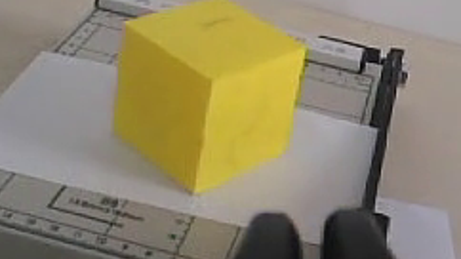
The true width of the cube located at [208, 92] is 8.3 cm.
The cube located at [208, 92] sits 39.6 cm from the camera.
